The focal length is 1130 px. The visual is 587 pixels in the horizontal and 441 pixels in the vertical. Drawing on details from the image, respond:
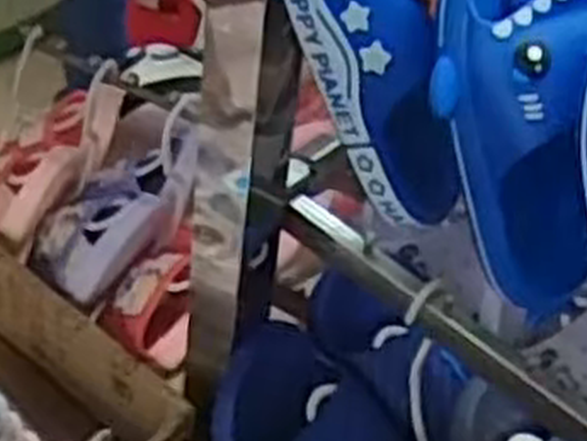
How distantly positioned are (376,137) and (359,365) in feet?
0.837

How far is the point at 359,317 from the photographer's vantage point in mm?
743

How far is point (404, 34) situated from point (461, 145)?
2.07 inches

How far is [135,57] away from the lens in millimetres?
1046

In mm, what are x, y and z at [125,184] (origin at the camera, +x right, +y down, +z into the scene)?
(-136, -29, 907)

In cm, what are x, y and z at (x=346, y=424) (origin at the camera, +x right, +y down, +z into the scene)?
(3.3, 12.7, 70.4)

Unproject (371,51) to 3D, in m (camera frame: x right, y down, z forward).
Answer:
(0.033, -0.072, 0.481)

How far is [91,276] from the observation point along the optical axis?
0.810 metres

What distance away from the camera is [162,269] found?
82.7cm

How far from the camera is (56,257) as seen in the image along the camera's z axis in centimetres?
84.5

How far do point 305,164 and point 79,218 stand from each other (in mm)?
240

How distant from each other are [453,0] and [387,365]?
0.324 meters

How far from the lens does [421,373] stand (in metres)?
0.688

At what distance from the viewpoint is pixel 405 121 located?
0.500 meters

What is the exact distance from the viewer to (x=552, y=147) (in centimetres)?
45.9

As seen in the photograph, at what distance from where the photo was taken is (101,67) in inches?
32.78

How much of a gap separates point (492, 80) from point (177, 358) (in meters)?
0.385

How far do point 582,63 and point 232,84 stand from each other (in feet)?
2.328
